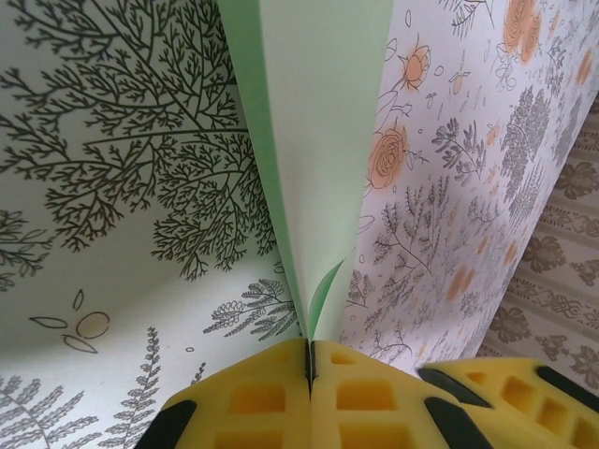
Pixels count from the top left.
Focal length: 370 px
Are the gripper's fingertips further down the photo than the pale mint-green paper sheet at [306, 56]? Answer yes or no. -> yes
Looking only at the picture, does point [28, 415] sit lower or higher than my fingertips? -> lower
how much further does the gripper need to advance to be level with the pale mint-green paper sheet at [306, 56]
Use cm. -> 4.1
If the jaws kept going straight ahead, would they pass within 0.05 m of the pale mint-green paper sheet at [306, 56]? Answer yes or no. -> no
